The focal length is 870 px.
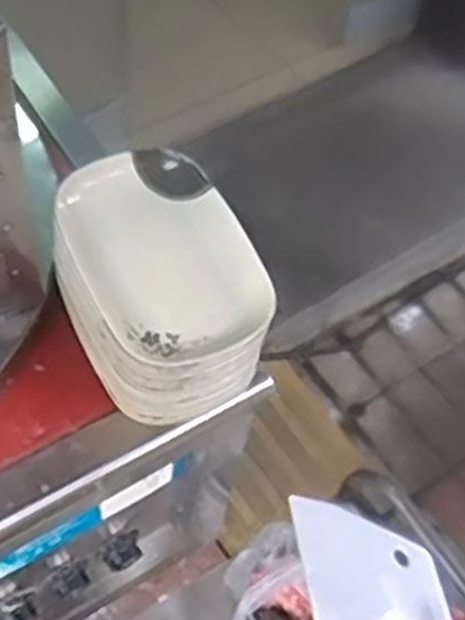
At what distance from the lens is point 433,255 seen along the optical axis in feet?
5.16

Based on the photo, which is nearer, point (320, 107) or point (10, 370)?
point (10, 370)

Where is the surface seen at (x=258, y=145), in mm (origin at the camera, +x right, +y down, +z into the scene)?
(44, -280, 1497)

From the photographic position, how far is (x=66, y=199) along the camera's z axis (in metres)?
0.64

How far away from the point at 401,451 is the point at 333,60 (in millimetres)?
670

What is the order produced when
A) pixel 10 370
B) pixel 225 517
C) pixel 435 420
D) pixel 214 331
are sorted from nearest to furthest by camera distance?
pixel 214 331 → pixel 10 370 → pixel 225 517 → pixel 435 420

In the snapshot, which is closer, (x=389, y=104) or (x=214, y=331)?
(x=214, y=331)

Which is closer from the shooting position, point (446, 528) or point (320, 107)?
point (446, 528)

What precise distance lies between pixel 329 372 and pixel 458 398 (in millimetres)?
218

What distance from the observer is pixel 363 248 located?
154.0cm

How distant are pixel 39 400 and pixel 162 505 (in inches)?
11.69

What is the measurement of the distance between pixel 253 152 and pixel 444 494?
645mm

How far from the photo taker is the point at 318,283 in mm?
1543

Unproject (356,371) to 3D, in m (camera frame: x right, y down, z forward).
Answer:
(0.204, 0.102, 1.443)

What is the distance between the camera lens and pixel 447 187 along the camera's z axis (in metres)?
1.54

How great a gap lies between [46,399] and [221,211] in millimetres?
198

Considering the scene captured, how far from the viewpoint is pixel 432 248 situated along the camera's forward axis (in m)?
1.57

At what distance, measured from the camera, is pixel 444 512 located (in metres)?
1.36

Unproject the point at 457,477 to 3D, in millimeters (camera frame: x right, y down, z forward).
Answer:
(356, 265, 1383)

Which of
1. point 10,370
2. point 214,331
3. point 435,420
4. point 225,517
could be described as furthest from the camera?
point 435,420

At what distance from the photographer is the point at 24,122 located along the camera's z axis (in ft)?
2.50

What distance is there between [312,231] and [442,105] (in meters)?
0.30

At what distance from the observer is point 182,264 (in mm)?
644
